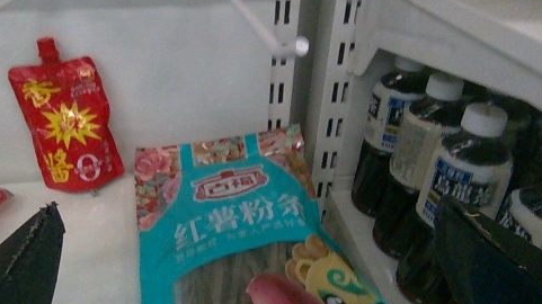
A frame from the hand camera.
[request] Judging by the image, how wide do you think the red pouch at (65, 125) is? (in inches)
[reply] About 3.5 inches.
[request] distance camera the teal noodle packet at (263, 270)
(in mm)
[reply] About 361 millimetres.
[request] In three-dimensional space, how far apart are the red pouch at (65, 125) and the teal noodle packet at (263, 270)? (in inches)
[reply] About 10.4 inches.
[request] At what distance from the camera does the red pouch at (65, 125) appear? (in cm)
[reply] About 49.4 centimetres.
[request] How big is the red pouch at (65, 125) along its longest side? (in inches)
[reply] About 6.9 inches.
